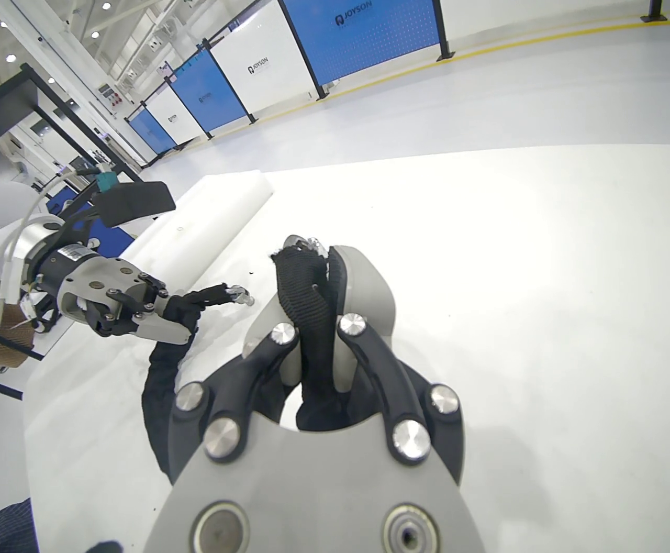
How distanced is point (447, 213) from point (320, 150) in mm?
2042

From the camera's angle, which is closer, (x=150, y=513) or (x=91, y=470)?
(x=150, y=513)

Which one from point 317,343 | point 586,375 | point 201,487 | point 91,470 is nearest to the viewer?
point 201,487

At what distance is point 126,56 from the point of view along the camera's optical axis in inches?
167.33

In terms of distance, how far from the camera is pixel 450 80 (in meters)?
1.807

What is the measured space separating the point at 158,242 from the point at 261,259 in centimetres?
23.1

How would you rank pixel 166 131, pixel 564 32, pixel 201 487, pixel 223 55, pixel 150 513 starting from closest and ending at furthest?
pixel 201 487 < pixel 150 513 < pixel 564 32 < pixel 223 55 < pixel 166 131

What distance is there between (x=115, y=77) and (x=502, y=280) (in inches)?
268.27

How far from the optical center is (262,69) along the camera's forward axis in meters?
3.000

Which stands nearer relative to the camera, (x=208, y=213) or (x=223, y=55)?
(x=208, y=213)

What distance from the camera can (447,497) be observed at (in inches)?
1.89

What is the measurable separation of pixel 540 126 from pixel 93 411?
1769 millimetres

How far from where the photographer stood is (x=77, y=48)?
370.9 cm

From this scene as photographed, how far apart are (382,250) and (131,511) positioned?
1.060ft

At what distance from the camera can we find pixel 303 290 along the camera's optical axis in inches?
4.09

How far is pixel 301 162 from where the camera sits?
207.3 cm

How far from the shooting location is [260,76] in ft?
10.097

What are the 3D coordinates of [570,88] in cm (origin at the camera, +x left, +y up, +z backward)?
(-132.2, 95.1, -116.5)

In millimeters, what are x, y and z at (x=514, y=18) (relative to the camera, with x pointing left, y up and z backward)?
(-1471, 1899, -1661)

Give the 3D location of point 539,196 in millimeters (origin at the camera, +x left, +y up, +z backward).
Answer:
(-197, 64, -213)

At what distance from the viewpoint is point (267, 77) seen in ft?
10.033

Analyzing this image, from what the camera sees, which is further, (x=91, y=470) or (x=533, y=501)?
(x=91, y=470)

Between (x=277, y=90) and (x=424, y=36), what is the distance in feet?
6.118
